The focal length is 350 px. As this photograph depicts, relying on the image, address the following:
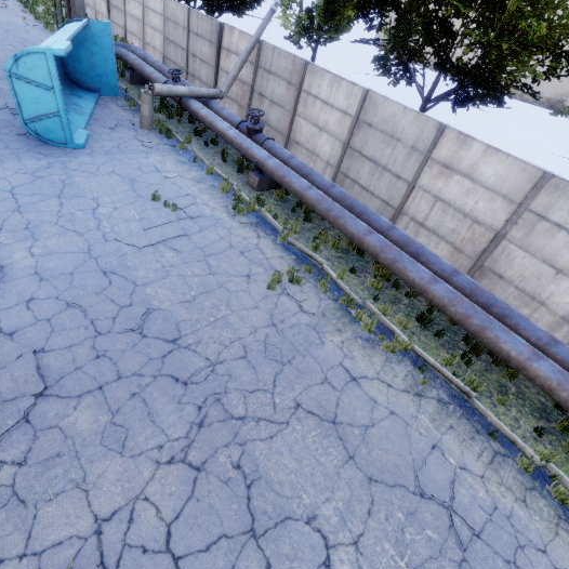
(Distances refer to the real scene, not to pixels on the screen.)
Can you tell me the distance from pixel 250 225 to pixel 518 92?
74.1 metres

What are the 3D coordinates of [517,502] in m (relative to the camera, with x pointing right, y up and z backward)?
(3.91, -3.64, -6.11)

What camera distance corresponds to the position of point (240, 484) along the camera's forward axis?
17.0 feet

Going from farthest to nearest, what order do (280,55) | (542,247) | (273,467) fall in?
(280,55) > (542,247) > (273,467)

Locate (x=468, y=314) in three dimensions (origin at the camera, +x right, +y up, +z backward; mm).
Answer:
(3995, -622, -7677)

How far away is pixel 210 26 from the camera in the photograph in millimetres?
15503

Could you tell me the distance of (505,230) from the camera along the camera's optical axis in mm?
9282

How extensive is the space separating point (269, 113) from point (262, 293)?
32.3ft

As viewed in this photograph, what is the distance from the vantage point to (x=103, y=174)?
10.3 meters

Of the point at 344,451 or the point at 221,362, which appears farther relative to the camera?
the point at 221,362

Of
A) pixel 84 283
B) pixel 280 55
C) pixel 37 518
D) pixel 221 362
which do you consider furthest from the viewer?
pixel 280 55

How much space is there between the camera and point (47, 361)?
5.70 metres

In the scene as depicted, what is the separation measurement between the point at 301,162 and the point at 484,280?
6.66m

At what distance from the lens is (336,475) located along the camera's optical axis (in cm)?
563

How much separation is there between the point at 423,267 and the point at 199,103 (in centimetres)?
1084

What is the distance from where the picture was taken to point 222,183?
11.2m

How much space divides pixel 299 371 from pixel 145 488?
3.20 m

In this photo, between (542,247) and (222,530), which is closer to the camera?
(222,530)

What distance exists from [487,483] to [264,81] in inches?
592

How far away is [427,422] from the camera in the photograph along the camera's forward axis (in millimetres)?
6805

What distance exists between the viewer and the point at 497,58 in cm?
1175

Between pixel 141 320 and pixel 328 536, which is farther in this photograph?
pixel 141 320

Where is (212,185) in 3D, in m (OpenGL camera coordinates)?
(-2.43, 3.36, -11.45)
